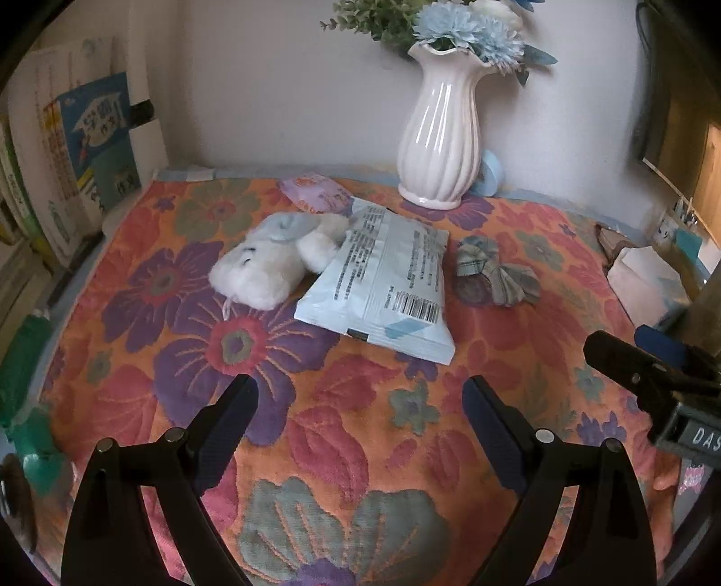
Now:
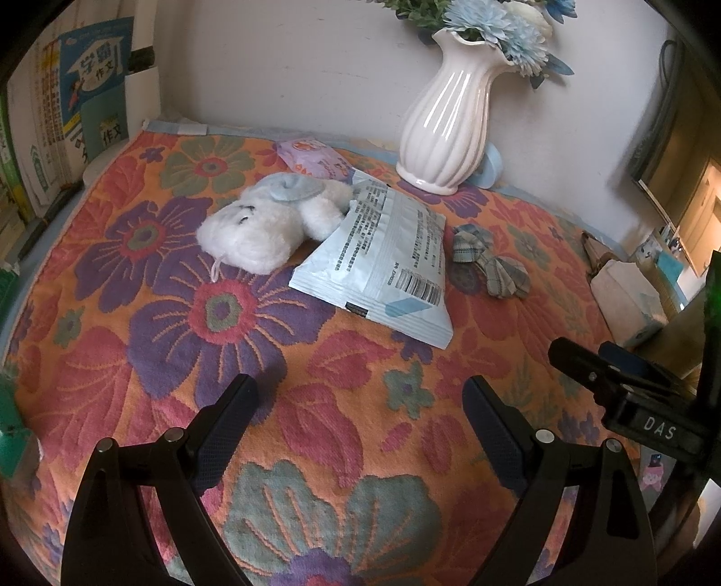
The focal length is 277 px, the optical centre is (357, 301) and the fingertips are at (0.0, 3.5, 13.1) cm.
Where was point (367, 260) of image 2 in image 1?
[363, 287]
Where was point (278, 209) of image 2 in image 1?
[277, 248]
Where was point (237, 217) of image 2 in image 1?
[241, 260]
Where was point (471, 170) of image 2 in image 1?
[470, 180]
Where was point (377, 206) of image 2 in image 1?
[373, 233]
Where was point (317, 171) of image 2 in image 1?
[318, 204]
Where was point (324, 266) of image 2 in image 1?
[324, 297]
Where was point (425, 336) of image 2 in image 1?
[428, 354]
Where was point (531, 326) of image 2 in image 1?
[544, 331]
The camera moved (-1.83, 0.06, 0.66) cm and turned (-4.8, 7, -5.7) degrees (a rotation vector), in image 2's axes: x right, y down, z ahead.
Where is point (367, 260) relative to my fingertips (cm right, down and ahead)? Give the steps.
Match in image 1: (363, 287)
Lens distortion: small
Corrected for the turn = (363, 287) rotated by (4.8, -7, 5.7) degrees = (332, 262)
Parallax in x = 332 − 367 = -35 px
Pixels from centre = 332 − 357 = -25 px
Depth = (focal length × move right − pixels from centre × move ahead) ÷ parallax = (277 × (-1.83) − (-25) × 0.66) ÷ (-35) = (-506.91 − (-16.5)) ÷ (-35) = -490.41 ÷ (-35) = 14.0 cm
Right of the camera = (x − centre x) × depth ÷ focal length = (367 − 357) × 14.0 ÷ 277 = 0.5 cm
Down from the camera = (y − centre y) × depth ÷ focal length = (260 − 301) × 14.0 ÷ 277 = -2.1 cm
From the fingertips = (right, down, depth) − fingertips = (0.5, -2.1, 14.0) − (0.0, 3.5, 13.1) = (0.5, -5.6, 0.9) cm
Is that point where the fingertips would close? no
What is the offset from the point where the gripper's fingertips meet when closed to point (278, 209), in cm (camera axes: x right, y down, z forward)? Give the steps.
Match in image 1: (277, 248)
Lens distortion: small
Corrected for the turn = (277, 248) rotated by (4.8, -7, 5.7) degrees = (244, 211)
Parallax in x = 244 − 278 = -34 px
Pixels from centre = 244 − 357 = -113 px
Depth = (focal length × move right − pixels from centre × move ahead) ÷ parallax = (277 × (-1.83) − (-113) × 0.66) ÷ (-34) = (-506.91 − (-74.58)) ÷ (-34) = -432.33 ÷ (-34) = 12.7 cm
Right of the camera ≈ -3.9 cm
Down from the camera ≈ -4.5 cm
From the fingertips = (right, down, depth) − fingertips = (-3.9, -4.5, 12.7) − (0.0, 3.5, 13.1) = (-3.9, -8.0, -0.4) cm
Is that point where the fingertips would close? no
